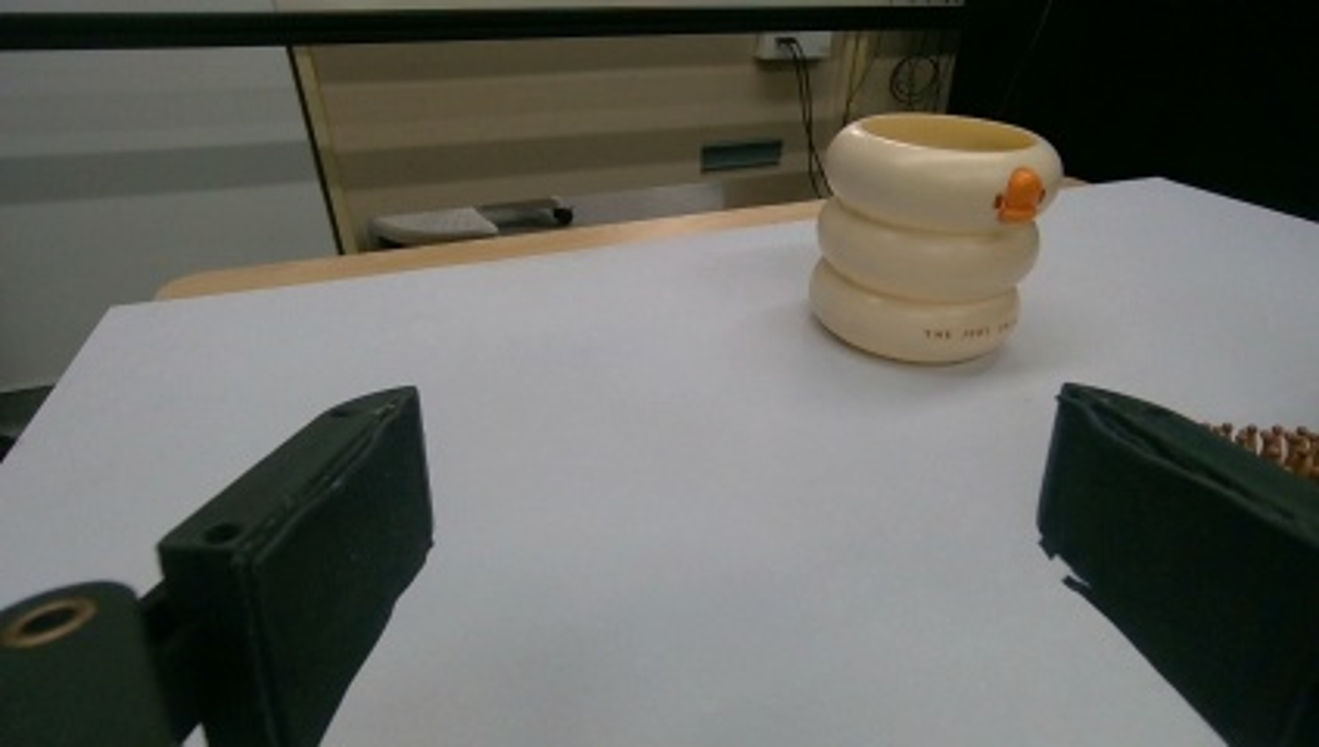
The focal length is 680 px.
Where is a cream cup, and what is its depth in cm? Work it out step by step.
Position in the image: (937, 172)
Edges: (825, 158), (1056, 187)
Size in pixels = √((1056 - 825)² + (187 - 158)²) = 233 px
Real size ≈ 9.7 cm
Distance from the camera = focal length × real size / size in pixels = 680 × 9.7 / 233 = 28.3 cm
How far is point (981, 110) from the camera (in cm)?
139.1
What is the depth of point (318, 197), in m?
1.287
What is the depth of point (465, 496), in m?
0.241
